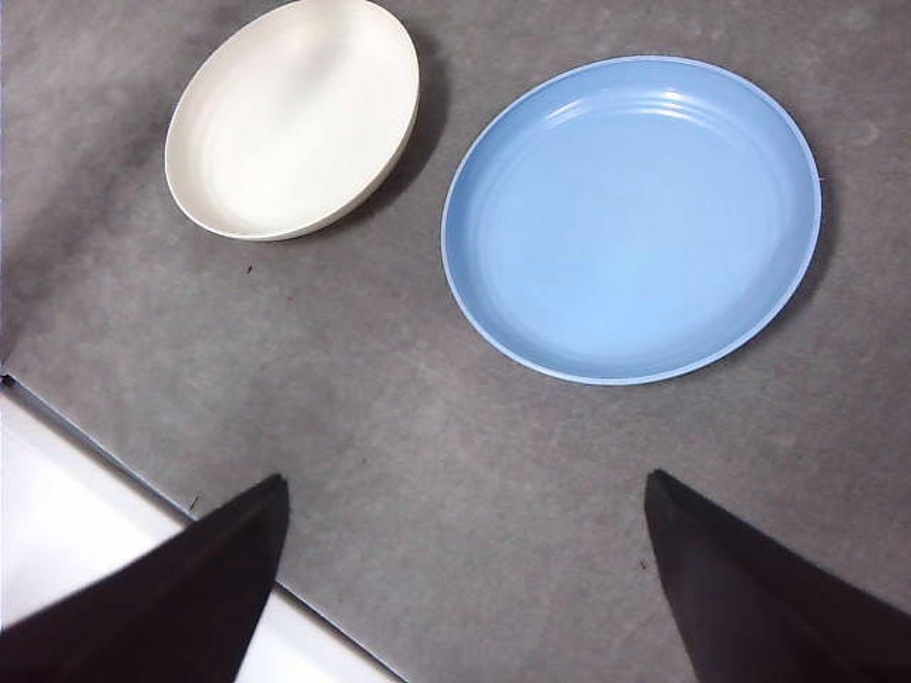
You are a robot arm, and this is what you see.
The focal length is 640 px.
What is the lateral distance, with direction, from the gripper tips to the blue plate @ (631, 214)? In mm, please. 94 mm right
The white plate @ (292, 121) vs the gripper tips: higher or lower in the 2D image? higher
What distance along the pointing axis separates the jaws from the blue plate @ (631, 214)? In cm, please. 26.6 cm
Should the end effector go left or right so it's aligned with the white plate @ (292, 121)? left
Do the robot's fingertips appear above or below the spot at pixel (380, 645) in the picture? above
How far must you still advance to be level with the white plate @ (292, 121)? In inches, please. 15.6 in
